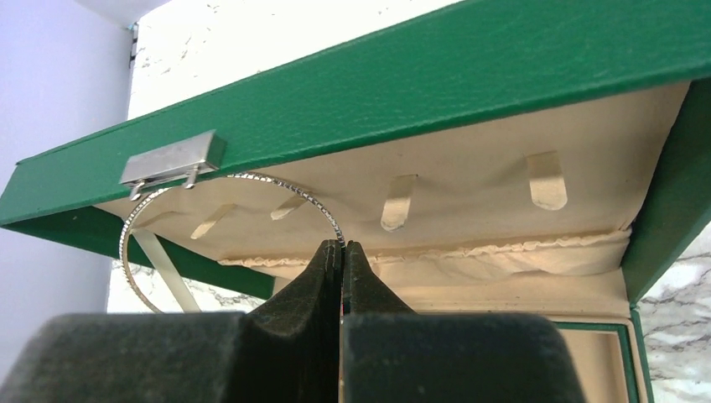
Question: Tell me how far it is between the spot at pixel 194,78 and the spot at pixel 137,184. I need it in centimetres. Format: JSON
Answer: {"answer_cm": 41.9}

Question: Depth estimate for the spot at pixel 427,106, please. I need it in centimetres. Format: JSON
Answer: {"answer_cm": 6.2}

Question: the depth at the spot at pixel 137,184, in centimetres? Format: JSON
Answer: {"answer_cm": 9.2}

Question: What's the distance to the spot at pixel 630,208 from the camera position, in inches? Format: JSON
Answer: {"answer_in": 4.9}

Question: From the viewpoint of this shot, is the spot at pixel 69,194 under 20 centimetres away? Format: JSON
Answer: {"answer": true}

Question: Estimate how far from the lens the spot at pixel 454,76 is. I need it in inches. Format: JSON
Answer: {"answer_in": 2.4}

